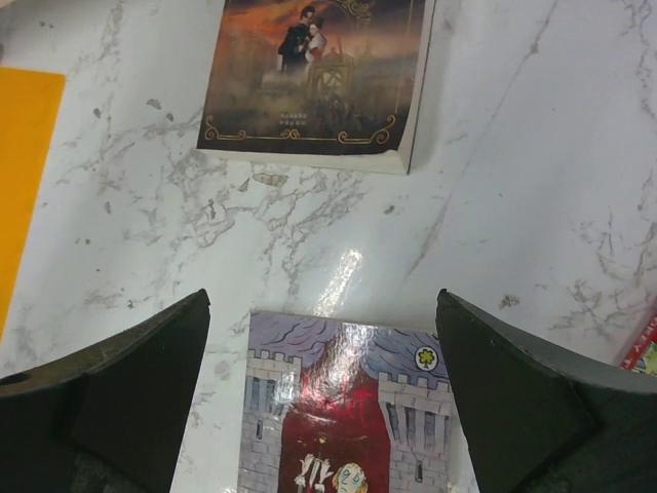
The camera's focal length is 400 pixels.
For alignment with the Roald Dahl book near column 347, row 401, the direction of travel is right.
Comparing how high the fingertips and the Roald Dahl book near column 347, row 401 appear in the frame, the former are higher.
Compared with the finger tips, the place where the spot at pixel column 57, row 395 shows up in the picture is lower.
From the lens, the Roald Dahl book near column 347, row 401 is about 234 millimetres away.
